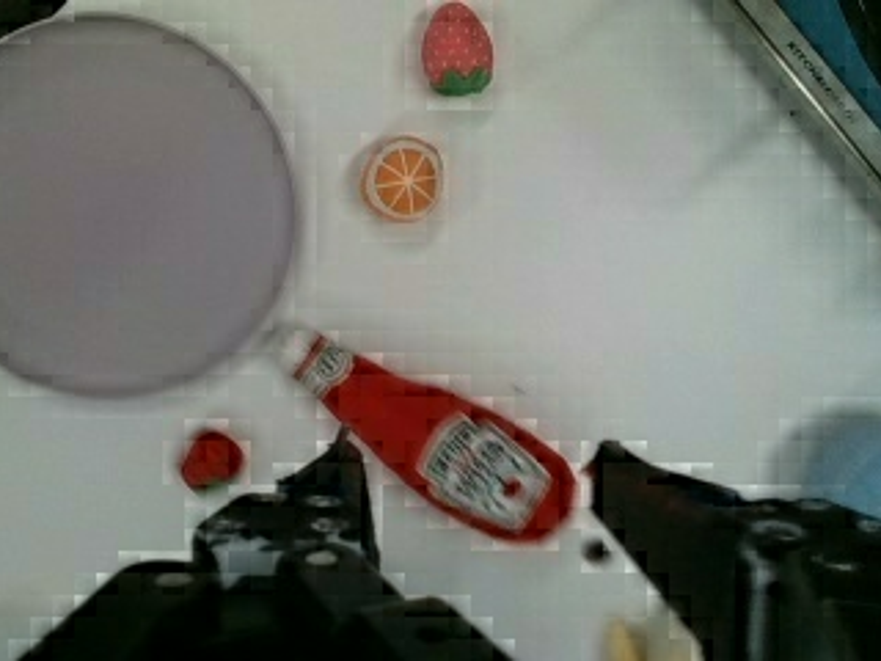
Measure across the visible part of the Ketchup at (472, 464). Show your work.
True size: about 19.2 cm
Edges: (296, 376), (572, 514)
Size in pixels = sqrt((572 - 296)^2 + (514 - 376)^2) = 309 px
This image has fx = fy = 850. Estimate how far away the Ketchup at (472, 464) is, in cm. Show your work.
Distance = focal length * true size / size in pixels = 850 * 19.2 / 309 = 52.8 cm
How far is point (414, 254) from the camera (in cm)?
57.9
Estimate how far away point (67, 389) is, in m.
0.556
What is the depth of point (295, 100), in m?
0.576
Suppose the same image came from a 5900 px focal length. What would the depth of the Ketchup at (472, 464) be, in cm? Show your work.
Distance = focal length * true size / size in pixels = 5900 * 19.2 / 309 = 366.6 cm
